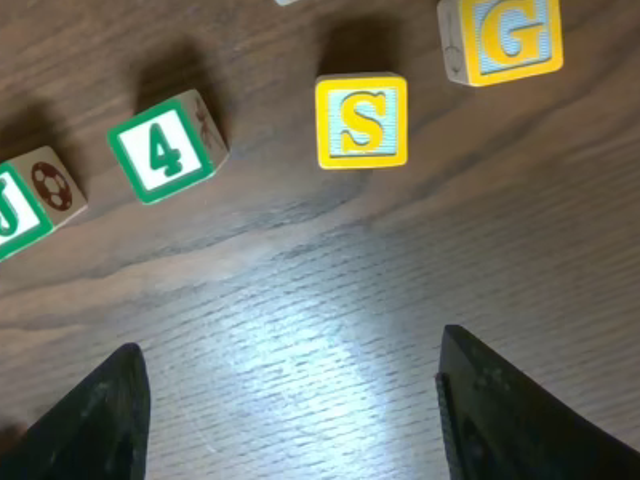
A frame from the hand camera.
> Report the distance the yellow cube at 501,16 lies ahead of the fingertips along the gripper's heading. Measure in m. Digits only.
0.098
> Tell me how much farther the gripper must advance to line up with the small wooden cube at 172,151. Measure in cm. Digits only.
9.8
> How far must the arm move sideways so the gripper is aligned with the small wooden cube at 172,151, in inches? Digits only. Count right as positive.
-1.5
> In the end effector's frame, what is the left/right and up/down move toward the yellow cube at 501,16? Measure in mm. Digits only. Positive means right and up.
[69, 53]
